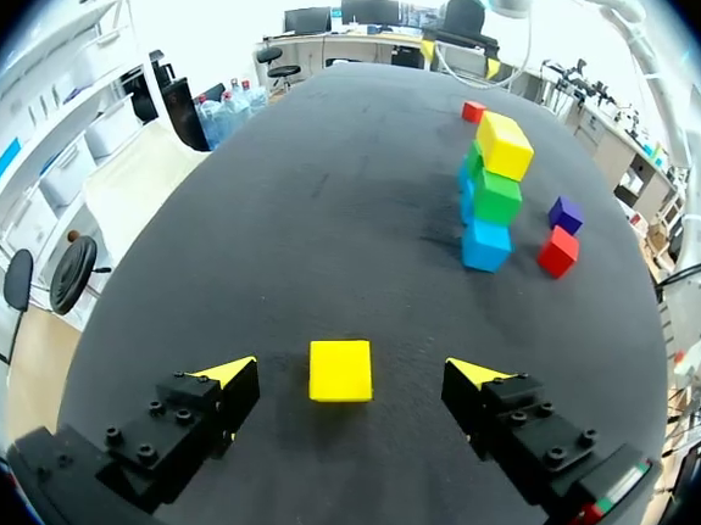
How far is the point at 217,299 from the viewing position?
171mm

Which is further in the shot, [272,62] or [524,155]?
[272,62]

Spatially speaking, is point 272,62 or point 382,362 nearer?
point 382,362

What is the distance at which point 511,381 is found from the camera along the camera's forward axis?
0.219ft

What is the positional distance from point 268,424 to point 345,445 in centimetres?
4.6

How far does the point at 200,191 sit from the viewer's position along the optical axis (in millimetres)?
246

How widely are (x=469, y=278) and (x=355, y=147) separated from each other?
0.20 m

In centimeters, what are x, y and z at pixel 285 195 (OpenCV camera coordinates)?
(-6.2, -6.4, 23.5)

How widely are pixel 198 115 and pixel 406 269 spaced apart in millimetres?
1997

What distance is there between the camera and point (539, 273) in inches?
7.23

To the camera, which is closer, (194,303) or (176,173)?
(194,303)

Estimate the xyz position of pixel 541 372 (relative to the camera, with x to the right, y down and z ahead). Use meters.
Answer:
(0.139, 0.079, 0.135)

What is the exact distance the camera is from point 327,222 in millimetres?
214

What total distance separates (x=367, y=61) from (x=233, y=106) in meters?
1.80

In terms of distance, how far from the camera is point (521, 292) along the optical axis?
17.3 cm

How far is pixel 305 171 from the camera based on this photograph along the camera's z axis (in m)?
0.26

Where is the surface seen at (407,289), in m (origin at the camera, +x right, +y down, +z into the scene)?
(0.040, 0.019, 0.177)

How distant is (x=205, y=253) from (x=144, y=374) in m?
0.12

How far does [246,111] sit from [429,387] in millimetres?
1970

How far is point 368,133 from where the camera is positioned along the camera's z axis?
0.31 m

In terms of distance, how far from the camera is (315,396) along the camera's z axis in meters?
0.11

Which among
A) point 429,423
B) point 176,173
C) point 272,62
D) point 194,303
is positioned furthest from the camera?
point 272,62

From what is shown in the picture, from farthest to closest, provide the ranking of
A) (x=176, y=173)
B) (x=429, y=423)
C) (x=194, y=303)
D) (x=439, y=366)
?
1. (x=176, y=173)
2. (x=194, y=303)
3. (x=439, y=366)
4. (x=429, y=423)
